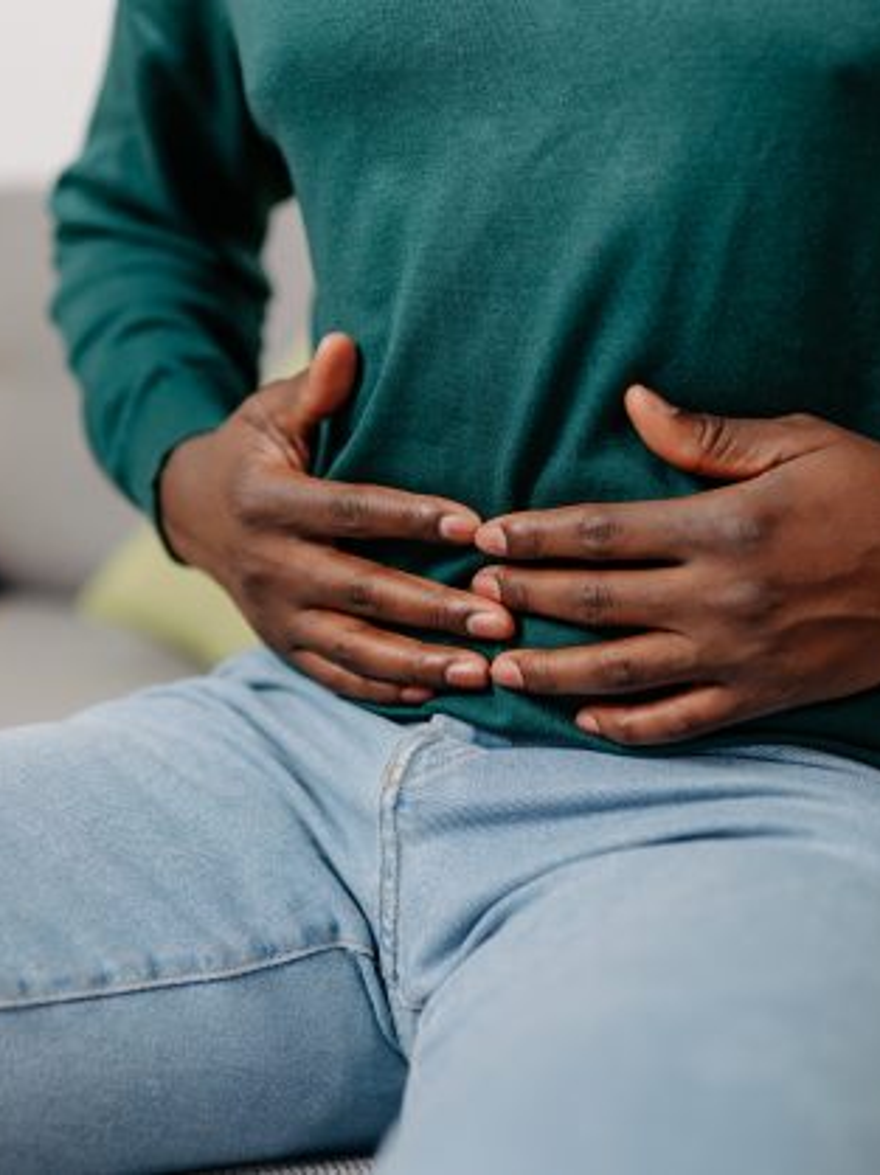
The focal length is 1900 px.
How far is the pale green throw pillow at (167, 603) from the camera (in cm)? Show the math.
Endpoints: (107, 557), (225, 661)
Actual span ≈ 14.9 cm
Span in the image = √((225 - 107)² + (661 - 557)²) = 157 px
Distance = focal length · actual span / span in the image = 1900 · 14.9 / 157 = 180.3 cm
